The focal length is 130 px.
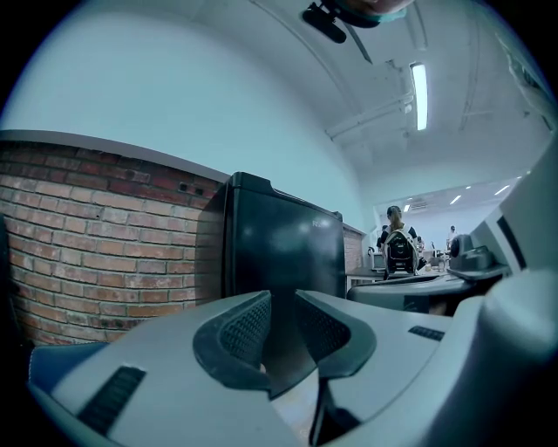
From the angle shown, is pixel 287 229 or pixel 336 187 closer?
pixel 287 229

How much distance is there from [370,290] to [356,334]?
0.066 m

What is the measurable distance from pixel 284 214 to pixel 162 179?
586 millimetres

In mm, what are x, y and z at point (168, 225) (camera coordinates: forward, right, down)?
(455, -467, -1)

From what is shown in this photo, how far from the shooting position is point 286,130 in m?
0.947

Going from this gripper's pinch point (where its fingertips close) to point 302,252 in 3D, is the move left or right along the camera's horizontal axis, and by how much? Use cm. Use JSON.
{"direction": "right", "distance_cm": 3.8}

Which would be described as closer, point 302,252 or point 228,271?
point 228,271

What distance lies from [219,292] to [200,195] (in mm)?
533

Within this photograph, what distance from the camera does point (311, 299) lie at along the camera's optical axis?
0.092 m

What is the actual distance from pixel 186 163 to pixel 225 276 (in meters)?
0.507

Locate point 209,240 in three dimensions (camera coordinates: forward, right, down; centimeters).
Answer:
(27.2, -15.7, 3.2)

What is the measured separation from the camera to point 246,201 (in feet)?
0.670

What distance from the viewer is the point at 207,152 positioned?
486mm

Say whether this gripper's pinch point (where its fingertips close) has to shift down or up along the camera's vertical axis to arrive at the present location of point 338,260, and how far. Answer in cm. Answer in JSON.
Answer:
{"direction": "down", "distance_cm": 5.9}

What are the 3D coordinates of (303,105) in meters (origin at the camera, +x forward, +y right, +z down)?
(1.325, 0.300, -1.550)

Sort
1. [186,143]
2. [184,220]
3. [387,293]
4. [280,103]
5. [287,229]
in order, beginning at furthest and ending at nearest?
[280,103]
[184,220]
[186,143]
[287,229]
[387,293]

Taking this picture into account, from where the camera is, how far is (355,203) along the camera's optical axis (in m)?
2.184

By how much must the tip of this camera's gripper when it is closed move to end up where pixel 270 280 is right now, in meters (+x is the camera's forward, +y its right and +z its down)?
(0.107, -0.025, 0.041)

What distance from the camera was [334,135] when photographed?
1.757 m

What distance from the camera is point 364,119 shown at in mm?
1353

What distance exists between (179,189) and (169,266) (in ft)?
1.117

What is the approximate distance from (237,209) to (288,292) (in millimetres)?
179

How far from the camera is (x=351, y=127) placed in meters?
1.555

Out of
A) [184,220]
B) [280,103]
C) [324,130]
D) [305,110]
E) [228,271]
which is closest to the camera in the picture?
[228,271]

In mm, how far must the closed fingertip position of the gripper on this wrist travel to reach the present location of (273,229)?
133

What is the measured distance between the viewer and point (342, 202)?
5.425ft

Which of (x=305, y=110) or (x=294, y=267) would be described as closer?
(x=294, y=267)
